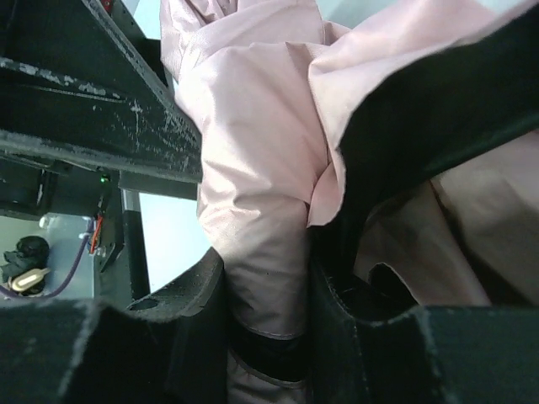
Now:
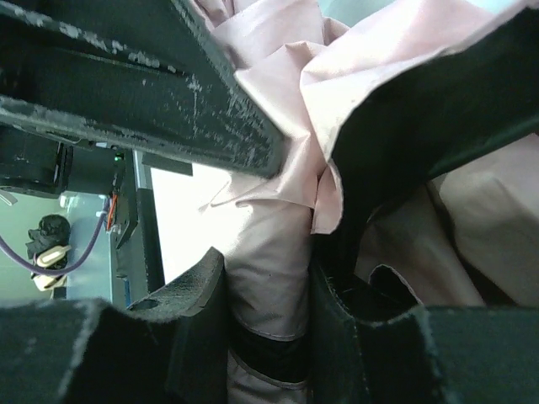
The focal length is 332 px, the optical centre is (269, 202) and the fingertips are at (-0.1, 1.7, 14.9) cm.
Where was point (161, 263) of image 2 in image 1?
[148, 287]
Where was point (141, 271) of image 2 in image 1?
[126, 295]
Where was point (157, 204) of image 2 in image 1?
[145, 227]
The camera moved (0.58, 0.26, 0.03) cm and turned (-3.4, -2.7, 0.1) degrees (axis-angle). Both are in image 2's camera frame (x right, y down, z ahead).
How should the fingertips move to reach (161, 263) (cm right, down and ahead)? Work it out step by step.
In image 1: (148, 287)
Lens distortion: small
With the camera's turn undone = (148, 287) rotated by (3.4, 2.7, -0.1) degrees = (167, 265)
Disparity in x = 167 - 161 = 6 px, too small to triangulate
Depth by eye: about 34.8 cm
Right of the camera = (x - centre x) * depth / focal length = (161 - 269) * 34.8 / 332 = -11.3 cm
Down from the camera = (y - centre y) * depth / focal length = (263 - 202) * 34.8 / 332 = 6.4 cm
From the fingertips = (right, down, depth) - fingertips = (-11.3, 6.4, 34.8) - (-0.1, 1.7, 14.9) = (-11.2, 4.7, 19.9) cm
Between the fingers? no
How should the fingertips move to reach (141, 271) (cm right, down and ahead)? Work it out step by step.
In image 1: (126, 295)
Lens distortion: small
With the camera's turn undone = (126, 295) rotated by (3.4, 2.7, -0.1) degrees = (146, 273)
Disparity in x = 146 - 141 = 5 px, too small to triangulate
Depth by eye: about 35.8 cm
Right of the camera = (x - centre x) * depth / focal length = (141 - 269) * 35.8 / 332 = -13.8 cm
Down from the camera = (y - centre y) * depth / focal length = (271 - 202) * 35.8 / 332 = 7.4 cm
From the fingertips = (right, down, depth) - fingertips = (-13.8, 7.4, 35.8) - (-0.1, 1.7, 14.9) = (-13.7, 5.7, 20.9) cm
Between the fingers? no
